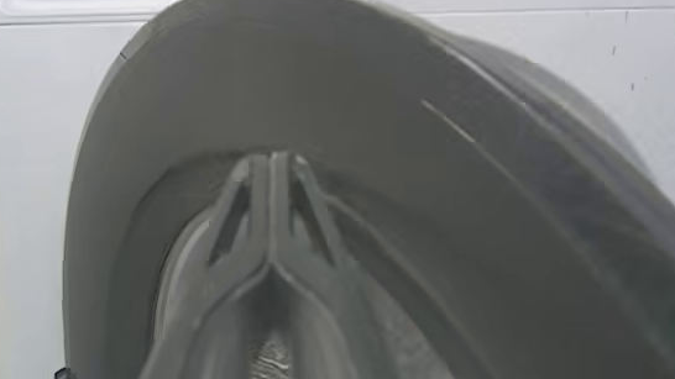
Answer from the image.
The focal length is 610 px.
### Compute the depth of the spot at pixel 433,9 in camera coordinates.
About 45cm.

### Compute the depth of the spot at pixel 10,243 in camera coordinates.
About 45cm.

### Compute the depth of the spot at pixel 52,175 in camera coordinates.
About 44cm.

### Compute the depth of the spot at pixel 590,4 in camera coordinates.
About 46cm.

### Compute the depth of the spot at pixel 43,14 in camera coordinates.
About 42cm.

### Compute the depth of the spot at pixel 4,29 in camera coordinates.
About 41cm.

